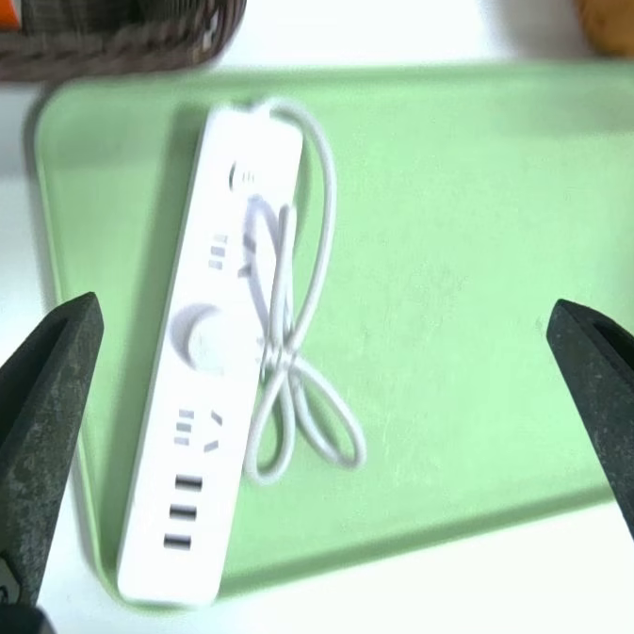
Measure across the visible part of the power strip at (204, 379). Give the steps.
Real span ~ 23.7 cm
Opposite edges: (163, 603), (255, 112)
Span in pixels = sqrt((255 - 163)**2 + (603 - 112)**2) = 500 px
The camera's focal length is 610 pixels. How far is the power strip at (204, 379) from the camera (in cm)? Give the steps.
Depth = focal length * real span / span in pixels = 610 * 23.7 / 500 = 28.9 cm
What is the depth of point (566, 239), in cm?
37.4
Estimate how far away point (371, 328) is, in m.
0.341
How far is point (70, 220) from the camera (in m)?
0.302
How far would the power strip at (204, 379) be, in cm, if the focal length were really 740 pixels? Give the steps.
Depth = focal length * real span / span in pixels = 740 * 23.7 / 500 = 35.1 cm
